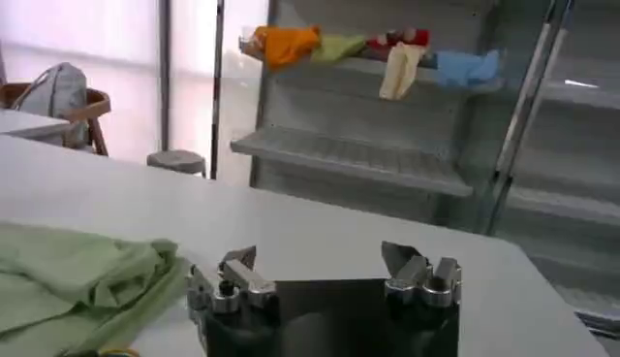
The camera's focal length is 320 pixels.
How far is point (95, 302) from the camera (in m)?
0.320
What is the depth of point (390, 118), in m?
1.435
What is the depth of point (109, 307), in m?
0.322
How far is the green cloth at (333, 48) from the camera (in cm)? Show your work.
True size ≈ 15.4 cm
Opposite edges: (315, 48), (361, 48)
Size in the image = 361 − 315 = 46 px
Depth = focal length × true size / size in the image = 320 × 15.4 / 46 = 107.1 cm
